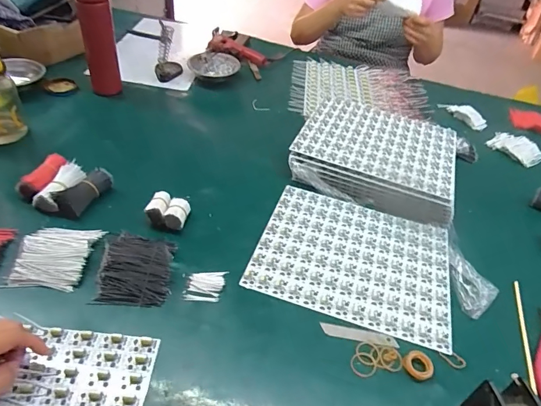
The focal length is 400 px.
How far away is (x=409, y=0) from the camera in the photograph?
3.319 feet

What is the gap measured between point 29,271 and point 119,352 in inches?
6.85

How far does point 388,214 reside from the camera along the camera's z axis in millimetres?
703

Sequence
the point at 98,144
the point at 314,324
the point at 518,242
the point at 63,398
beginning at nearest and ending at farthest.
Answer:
the point at 63,398 < the point at 314,324 < the point at 518,242 < the point at 98,144

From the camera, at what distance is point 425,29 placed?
1.052 metres

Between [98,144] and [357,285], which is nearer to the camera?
[357,285]

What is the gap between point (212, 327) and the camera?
0.509 metres

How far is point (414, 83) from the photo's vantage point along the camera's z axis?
1.076 m

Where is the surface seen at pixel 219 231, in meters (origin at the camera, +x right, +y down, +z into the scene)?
(-0.082, 0.046, 0.641)

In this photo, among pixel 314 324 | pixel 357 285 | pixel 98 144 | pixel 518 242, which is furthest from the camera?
pixel 98 144

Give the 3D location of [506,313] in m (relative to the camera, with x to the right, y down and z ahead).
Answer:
(0.333, 0.155, 0.562)

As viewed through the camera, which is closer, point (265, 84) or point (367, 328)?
point (367, 328)

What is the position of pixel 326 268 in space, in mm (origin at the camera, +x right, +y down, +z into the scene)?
(84, 98, 599)

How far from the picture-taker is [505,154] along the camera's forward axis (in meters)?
0.895

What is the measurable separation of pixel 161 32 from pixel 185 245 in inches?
32.05

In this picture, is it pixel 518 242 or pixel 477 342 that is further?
pixel 518 242

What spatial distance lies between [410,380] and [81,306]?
41.7cm

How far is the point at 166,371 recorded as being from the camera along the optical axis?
45.9cm

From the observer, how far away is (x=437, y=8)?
47.71 inches

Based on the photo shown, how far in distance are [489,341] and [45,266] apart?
1.963 feet

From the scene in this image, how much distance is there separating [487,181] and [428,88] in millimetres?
361

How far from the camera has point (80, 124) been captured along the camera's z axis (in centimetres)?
85.5

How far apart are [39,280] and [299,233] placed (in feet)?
1.226
